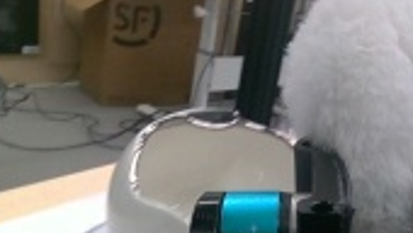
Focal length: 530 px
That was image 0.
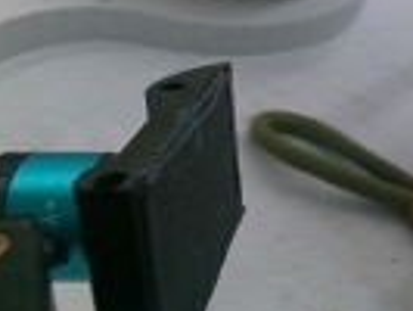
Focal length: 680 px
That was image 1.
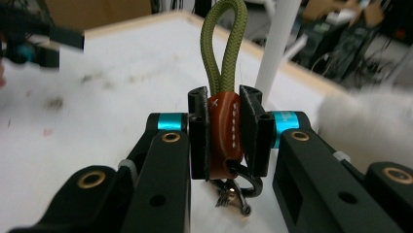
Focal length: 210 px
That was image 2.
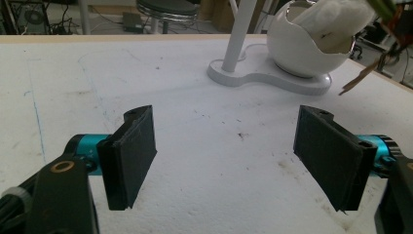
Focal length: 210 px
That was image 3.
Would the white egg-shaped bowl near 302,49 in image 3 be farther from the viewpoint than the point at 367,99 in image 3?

No

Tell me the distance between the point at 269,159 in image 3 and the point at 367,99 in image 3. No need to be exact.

About 1 foot

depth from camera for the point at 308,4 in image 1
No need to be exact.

About 1 foot

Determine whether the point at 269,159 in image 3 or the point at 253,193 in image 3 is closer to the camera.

The point at 253,193 in image 3

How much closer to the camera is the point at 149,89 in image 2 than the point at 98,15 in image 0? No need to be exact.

8 feet

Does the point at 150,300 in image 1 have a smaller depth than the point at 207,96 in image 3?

Yes

